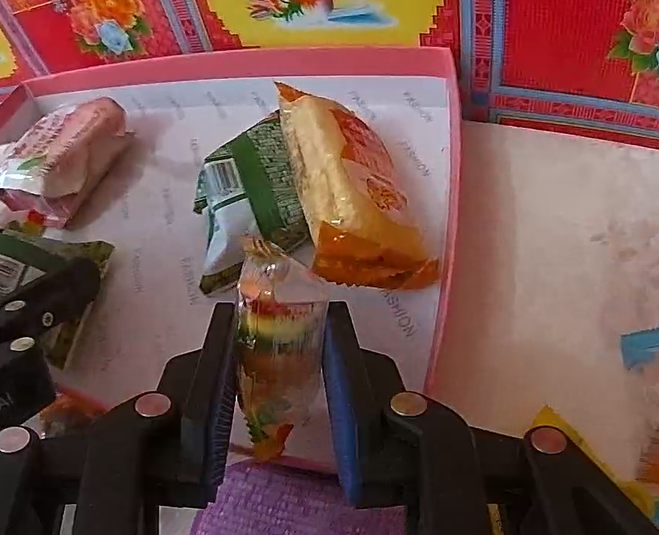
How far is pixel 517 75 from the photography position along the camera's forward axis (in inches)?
7.13

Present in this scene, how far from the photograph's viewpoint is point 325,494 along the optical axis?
112 mm

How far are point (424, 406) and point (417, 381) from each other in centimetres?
5.9

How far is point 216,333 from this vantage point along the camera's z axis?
100 millimetres

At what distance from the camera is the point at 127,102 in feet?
0.80

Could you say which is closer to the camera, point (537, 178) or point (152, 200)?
point (537, 178)

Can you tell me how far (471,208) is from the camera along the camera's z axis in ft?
0.58

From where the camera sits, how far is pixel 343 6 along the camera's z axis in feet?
0.58

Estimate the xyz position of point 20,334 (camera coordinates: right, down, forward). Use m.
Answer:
(-0.093, 0.024, 0.118)

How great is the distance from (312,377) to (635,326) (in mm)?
114

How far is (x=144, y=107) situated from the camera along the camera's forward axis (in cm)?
24.5

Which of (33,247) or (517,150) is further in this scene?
(517,150)

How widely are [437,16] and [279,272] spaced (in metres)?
0.14

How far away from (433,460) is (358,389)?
0.02m

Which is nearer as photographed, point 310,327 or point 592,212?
point 310,327

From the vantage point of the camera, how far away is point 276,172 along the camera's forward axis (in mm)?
158

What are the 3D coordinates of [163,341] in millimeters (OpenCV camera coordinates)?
(-60, 29, 162)

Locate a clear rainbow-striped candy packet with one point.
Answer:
(278, 348)
